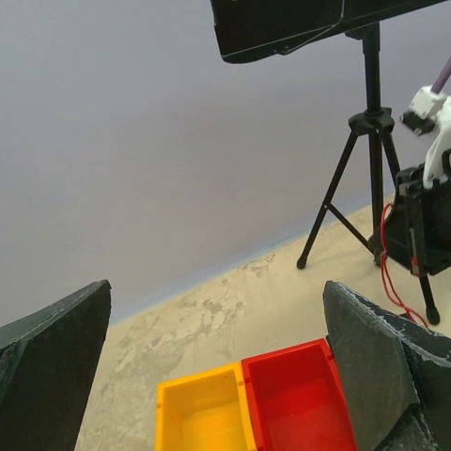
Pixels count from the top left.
the black tripod fingertip range: 44.6 centimeters
